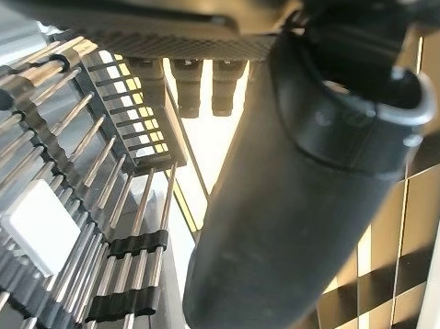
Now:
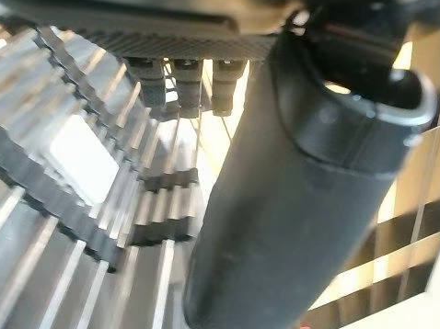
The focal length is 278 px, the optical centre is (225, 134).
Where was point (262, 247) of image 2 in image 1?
on the gripper
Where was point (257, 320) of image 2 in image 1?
moved
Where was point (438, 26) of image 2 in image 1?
on the gripper
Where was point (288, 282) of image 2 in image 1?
on the gripper
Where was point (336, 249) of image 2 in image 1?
on the gripper
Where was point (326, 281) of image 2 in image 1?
on the gripper
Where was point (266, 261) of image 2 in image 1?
on the gripper
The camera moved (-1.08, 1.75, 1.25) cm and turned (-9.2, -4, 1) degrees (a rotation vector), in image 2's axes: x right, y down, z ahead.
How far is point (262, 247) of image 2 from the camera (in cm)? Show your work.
In image 1: it moves with the camera, so can't triangulate
Estimated depth ≈ 6.6 cm
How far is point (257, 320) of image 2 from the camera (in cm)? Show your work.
In image 1: it moved, so can't triangulate
Estimated depth ≈ 7.9 cm
